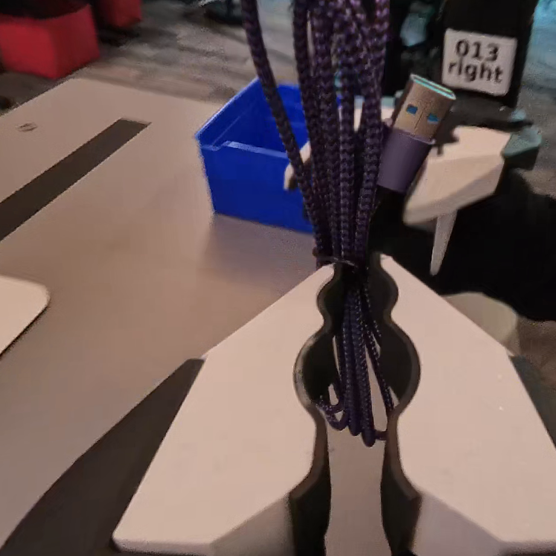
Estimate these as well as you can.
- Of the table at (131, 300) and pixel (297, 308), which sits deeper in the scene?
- The table at (131, 300), by depth.
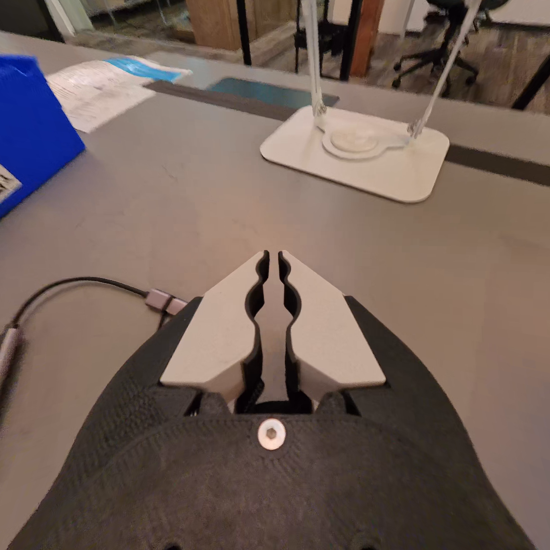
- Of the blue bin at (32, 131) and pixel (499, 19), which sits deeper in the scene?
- Pixel (499, 19), by depth.
